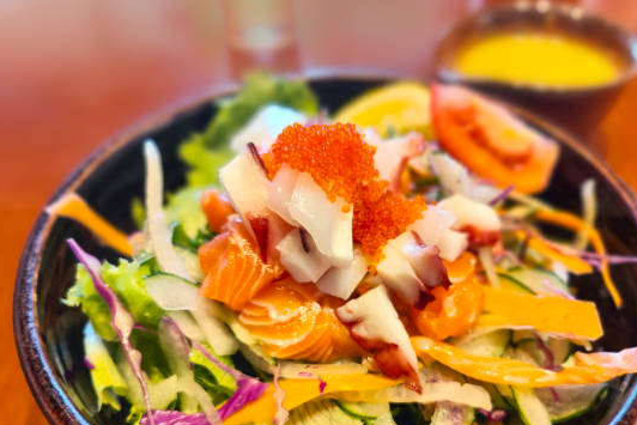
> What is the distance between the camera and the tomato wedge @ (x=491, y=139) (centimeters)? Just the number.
32.2
